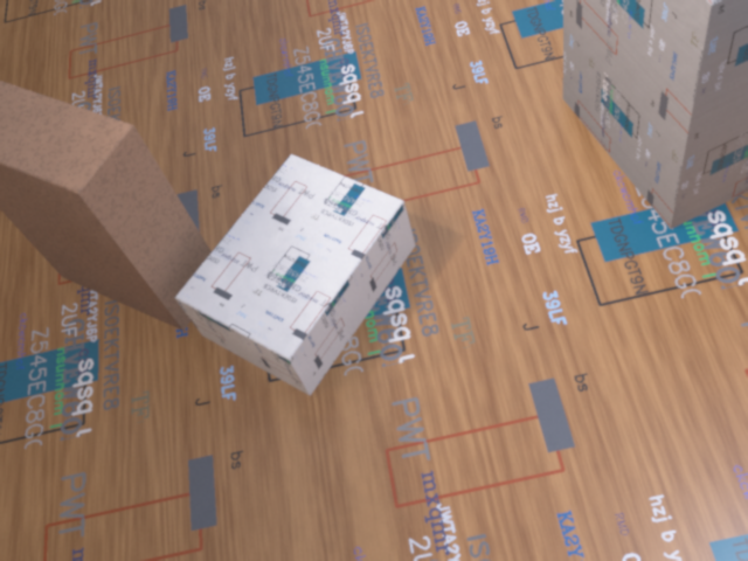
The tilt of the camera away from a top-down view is 33 degrees.
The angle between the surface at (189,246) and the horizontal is 90 degrees.
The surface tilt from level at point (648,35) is 90 degrees.
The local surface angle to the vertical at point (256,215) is 90 degrees.
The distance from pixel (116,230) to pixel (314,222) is 124mm.
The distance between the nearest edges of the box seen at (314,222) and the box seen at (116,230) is 15mm.
